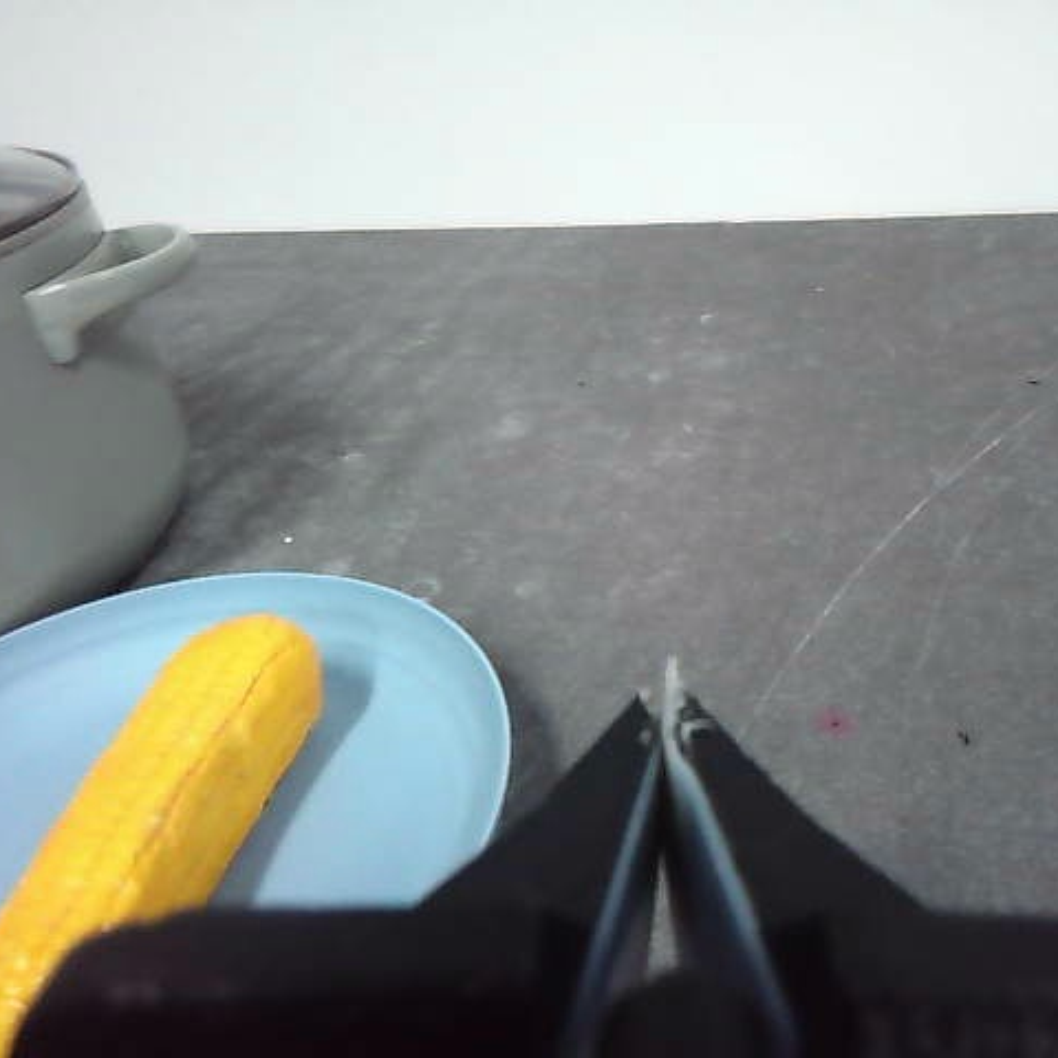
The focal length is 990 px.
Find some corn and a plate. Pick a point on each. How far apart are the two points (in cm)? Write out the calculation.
Corn: at (166, 816), depth ≈ 23.6 cm
Plate: at (417, 730), depth ≈ 30.1 cm
Gap in the image plane ≈ 4.3 cm
Depth gap = 30.1 − 23.6 = 6.5 cm
Total distance = √(gap in the image plane² + depth gap²) = √(4.3² + 6.5²) = 7.8 cm
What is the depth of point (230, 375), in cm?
55.8
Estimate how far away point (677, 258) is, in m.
0.686
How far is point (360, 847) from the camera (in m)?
0.266
